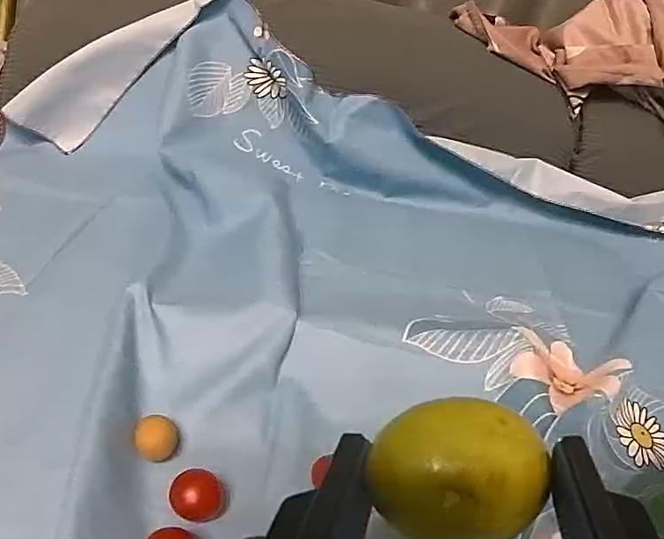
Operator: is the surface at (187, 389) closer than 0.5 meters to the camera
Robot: yep
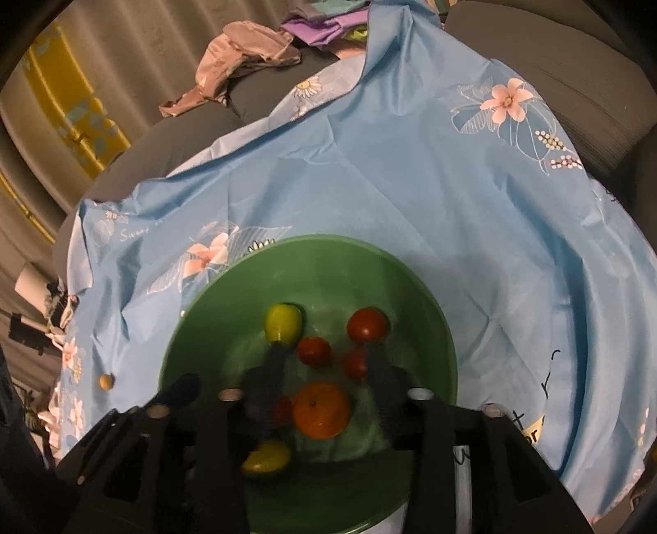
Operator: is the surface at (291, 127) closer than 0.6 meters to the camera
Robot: yep
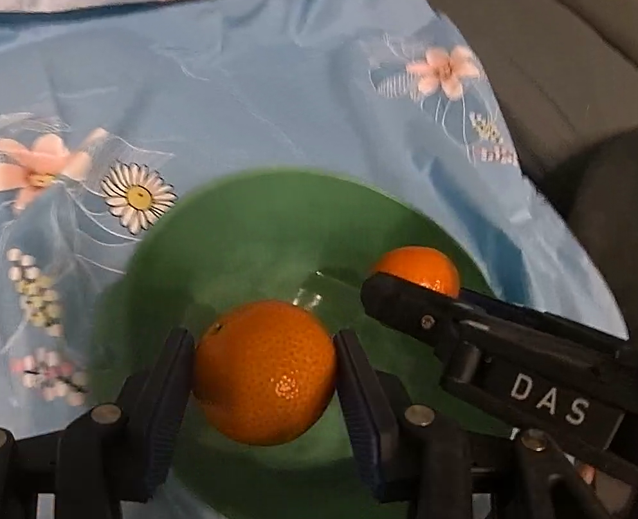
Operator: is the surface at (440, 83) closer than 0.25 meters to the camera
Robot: nope
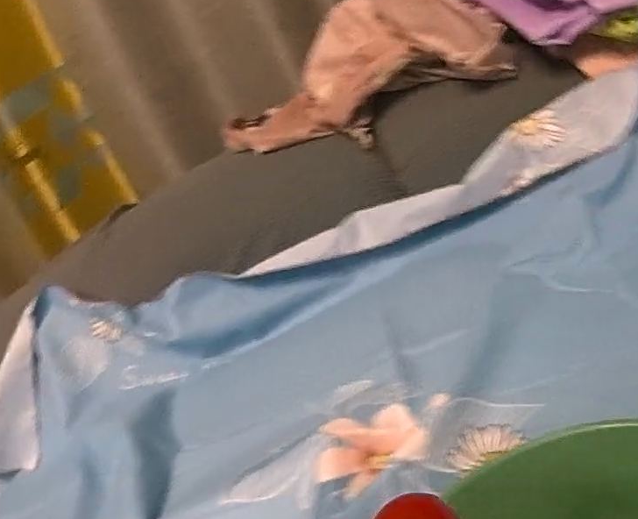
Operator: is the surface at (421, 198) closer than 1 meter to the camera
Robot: yep
